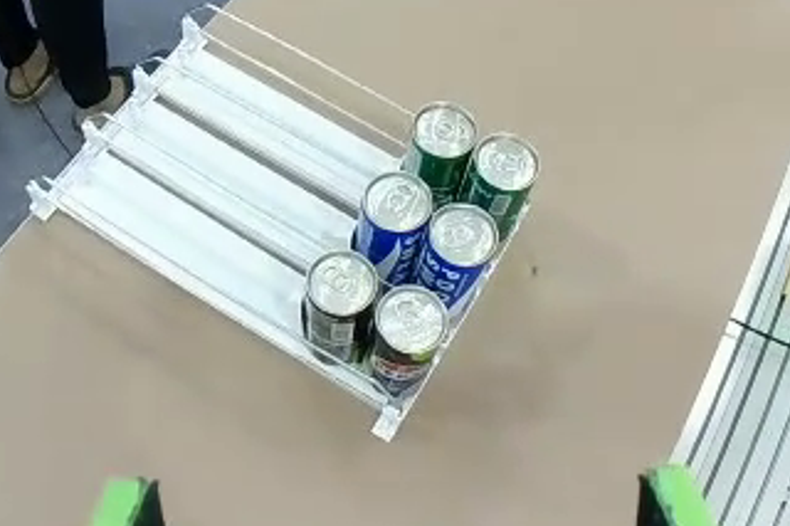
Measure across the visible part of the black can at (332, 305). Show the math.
Physical span ~ 5.1 cm
Edge pixels: (302, 302), (373, 310)
Span in pixels = sqrt((373 - 302)**2 + (310 - 302)**2) = 71 px
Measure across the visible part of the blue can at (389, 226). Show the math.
Physical span ~ 4.6 cm
Edge pixels: (360, 219), (422, 235)
Span in pixels = sqrt((422 - 360)**2 + (235 - 219)**2) = 64 px
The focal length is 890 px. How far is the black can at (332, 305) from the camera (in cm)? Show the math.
Distance from the camera = focal length * physical span / span in pixels = 890 * 5.1 / 71 = 63.9 cm
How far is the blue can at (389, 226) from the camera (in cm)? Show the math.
Distance from the camera = focal length * physical span / span in pixels = 890 * 4.6 / 64 = 64.0 cm
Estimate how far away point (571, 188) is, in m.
0.842
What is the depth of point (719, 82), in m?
0.935
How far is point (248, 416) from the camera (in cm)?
70.2
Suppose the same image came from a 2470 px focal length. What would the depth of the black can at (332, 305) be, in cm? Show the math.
Distance from the camera = focal length * physical span / span in pixels = 2470 * 5.1 / 71 = 177.4 cm
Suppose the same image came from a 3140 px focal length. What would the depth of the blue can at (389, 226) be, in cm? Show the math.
Distance from the camera = focal length * physical span / span in pixels = 3140 * 4.6 / 64 = 225.7 cm
